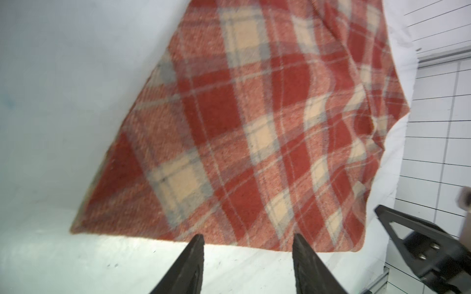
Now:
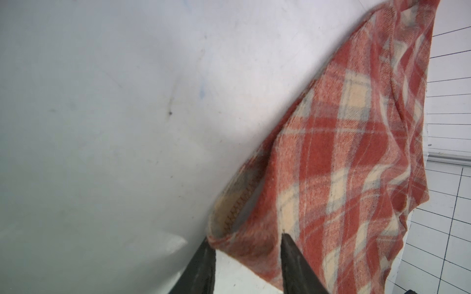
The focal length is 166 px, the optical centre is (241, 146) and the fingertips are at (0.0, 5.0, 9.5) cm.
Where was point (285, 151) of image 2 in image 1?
[150, 125]
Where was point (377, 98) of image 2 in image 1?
[285, 26]
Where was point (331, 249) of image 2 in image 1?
[276, 193]
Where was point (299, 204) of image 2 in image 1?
[204, 167]
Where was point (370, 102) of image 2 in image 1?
[266, 36]
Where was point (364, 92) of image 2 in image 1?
[254, 27]
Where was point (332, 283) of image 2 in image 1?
[285, 221]
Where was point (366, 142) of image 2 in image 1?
[278, 81]
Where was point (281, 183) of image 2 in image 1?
[158, 156]
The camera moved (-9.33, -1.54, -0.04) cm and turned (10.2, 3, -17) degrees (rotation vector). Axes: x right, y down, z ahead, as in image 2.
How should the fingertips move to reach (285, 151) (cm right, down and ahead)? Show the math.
Match in image 1: (150, 125)
Lens distortion: small
Without the rotation = (150, 125) rotated by (-10.2, -3, 17) degrees = (147, 127)
Shift in x = 147 − 285 = -138 px
Pixels from centre = 147 − 241 = -94 px
Depth = (focal length × move right − pixels from centre × move ahead) / shift = (166 × (-9.33) − (-94) × (-0.04)) / (-138) = (-1548.78 − 3.76) / (-138) = -1552.54 / (-138) = 11.3 cm
Right of the camera = (x − centre x) × depth / focal length = (285 − 241) × 11.3 / 166 = 3.0 cm
Down from the camera = (y − centre y) × depth / focal length = (151 − 146) × 11.3 / 166 = 0.3 cm
From the fingertips = (right, down, depth) − fingertips = (3.0, 0.3, 11.3) − (0.0, 5.0, 9.5) = (3.0, -4.7, 1.8) cm
Would closing now pinch that exact spot? no
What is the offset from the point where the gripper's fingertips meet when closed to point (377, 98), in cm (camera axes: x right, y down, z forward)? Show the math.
Match in image 1: (285, 26)
Lens distortion: small
Without the rotation = (285, 26) rotated by (-10.2, -3, 17) degrees = (298, 82)
Shift in x = 298 − 377 = -79 px
Pixels from centre = 298 − 241 = 57 px
Depth = (focal length × move right − pixels from centre × move ahead) / shift = (166 × (-9.33) − 57 × (-0.04)) / (-79) = (-1548.78 − (-2.28)) / (-79) = -1546.5 / (-79) = 19.6 cm
Right of the camera ≈ 16.2 cm
Down from the camera ≈ -5.5 cm
From the fingertips = (right, down, depth) − fingertips = (16.2, -5.5, 19.6) − (0.0, 5.0, 9.5) = (16.2, -10.5, 10.1) cm
Would closing now pinch that exact spot? no
